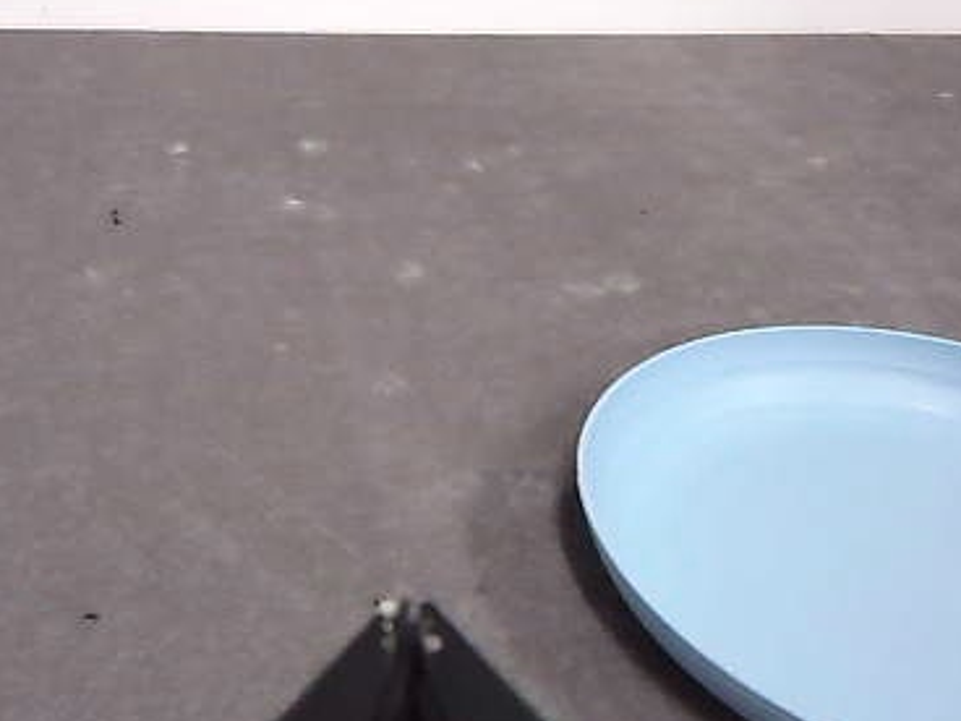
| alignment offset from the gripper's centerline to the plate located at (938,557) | right by 148 millimeters and down by 84 millimeters |
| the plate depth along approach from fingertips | 181 millimeters |
